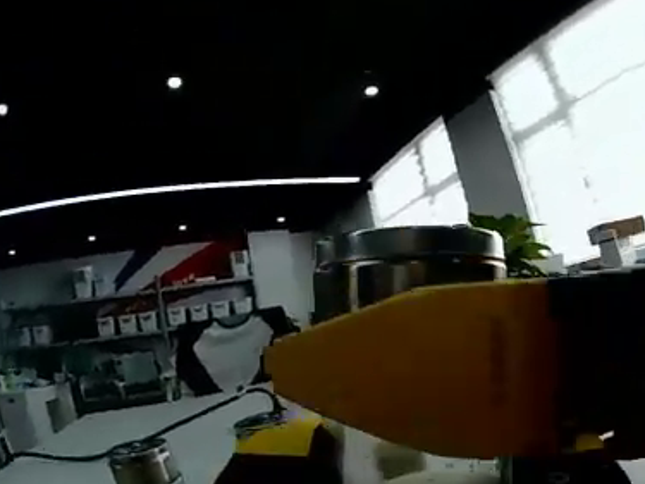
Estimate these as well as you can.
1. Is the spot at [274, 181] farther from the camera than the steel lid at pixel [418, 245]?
yes
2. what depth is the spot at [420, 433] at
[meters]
approx. 0.048 meters
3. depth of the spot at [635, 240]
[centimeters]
approx. 161.1 centimeters
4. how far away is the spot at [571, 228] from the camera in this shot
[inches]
approx. 82.1 inches
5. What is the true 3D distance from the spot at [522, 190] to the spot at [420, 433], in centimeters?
approx. 284.5 centimeters
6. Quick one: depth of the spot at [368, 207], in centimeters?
approx. 469.0 centimeters
